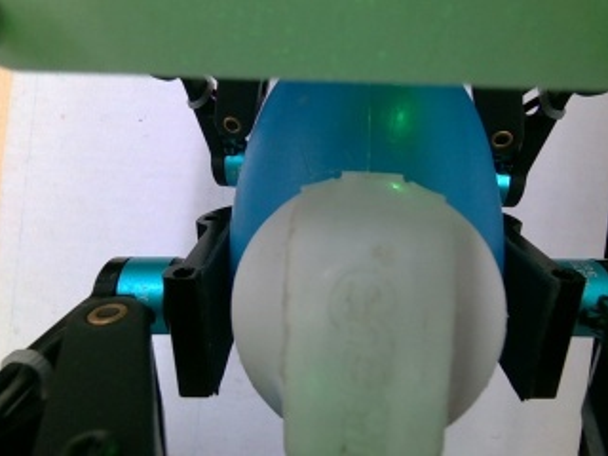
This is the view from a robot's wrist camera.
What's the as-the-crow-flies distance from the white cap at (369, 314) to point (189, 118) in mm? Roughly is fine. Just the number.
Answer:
327
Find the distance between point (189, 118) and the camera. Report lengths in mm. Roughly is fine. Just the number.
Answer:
347
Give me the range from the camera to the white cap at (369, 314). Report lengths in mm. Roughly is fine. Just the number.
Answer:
55
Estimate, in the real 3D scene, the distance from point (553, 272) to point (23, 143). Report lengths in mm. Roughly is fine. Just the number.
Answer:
421
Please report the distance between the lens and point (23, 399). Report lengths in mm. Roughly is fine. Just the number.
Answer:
65
